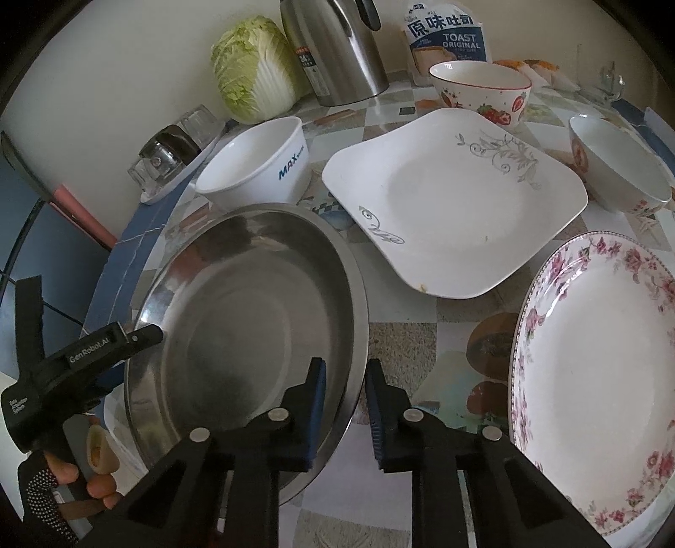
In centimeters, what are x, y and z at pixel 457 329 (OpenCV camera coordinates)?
(6.7, 1.9, 13.9)

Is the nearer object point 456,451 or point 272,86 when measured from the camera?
point 456,451

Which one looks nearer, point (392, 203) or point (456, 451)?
point (456, 451)

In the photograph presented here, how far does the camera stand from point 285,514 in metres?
0.12

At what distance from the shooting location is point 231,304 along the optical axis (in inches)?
8.07

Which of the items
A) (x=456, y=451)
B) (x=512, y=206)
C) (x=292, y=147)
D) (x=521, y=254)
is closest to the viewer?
(x=456, y=451)

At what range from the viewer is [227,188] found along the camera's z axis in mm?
179

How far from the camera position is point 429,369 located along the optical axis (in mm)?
135

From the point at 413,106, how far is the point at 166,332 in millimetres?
394

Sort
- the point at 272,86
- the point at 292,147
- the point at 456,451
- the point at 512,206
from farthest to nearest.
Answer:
1. the point at 272,86
2. the point at 292,147
3. the point at 512,206
4. the point at 456,451

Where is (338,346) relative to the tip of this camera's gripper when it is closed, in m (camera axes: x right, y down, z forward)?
(-0.003, -0.006, 0.027)

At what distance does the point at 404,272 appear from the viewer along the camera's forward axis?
133 mm

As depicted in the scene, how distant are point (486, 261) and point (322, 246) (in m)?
0.10

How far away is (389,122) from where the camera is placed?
256 mm

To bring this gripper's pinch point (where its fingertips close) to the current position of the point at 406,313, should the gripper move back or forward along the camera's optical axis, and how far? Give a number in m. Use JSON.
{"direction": "forward", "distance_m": 0.025}

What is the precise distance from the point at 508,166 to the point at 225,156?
281 mm

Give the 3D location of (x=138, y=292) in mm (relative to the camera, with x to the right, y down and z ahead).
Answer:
(-289, -6, 285)

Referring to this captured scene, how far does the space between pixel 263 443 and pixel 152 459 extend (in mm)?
168

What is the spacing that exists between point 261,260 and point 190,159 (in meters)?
0.39

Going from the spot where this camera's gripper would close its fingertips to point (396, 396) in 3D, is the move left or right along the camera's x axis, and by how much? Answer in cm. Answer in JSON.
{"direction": "right", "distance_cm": 1.9}

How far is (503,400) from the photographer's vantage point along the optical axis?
11.2cm

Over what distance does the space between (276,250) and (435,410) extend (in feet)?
0.56

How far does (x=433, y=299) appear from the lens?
0.15m

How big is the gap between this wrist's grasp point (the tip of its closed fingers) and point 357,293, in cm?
3.9

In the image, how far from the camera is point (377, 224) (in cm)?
16.8

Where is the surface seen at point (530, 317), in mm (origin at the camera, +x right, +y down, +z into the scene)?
(94, 10, 104)

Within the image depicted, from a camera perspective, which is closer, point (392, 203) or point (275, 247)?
point (392, 203)
